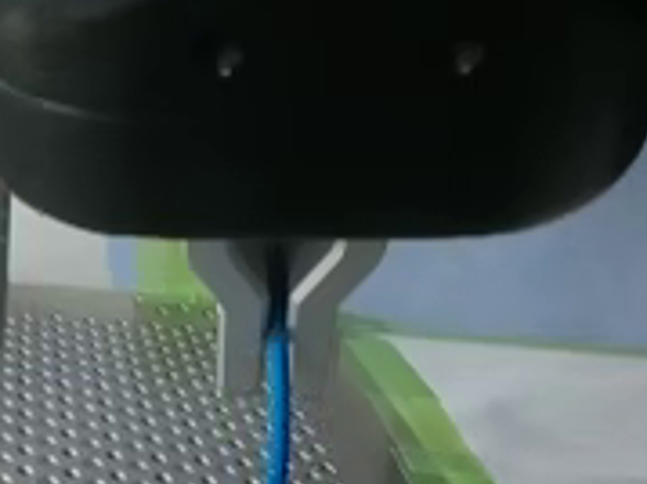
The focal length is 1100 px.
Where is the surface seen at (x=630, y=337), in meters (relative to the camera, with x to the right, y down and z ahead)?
(0.234, 0.075, 0.877)

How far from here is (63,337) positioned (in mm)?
618

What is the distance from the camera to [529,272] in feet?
3.117

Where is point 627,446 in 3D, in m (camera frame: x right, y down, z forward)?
(0.163, 0.111, 0.615)

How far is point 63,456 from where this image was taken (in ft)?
1.554

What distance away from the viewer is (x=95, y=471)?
1.530 feet

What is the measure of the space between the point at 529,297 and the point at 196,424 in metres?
0.453

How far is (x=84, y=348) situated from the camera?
60.7 cm

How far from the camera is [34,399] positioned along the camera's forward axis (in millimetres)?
529

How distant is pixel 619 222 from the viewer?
0.987 m

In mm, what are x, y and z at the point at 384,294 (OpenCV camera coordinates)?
(52, 45, 954)

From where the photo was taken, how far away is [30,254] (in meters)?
1.083

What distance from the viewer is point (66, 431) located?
50.1 centimetres

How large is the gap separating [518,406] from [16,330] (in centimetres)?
29.2

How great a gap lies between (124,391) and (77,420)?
0.049 meters

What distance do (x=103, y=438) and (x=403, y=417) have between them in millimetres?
169
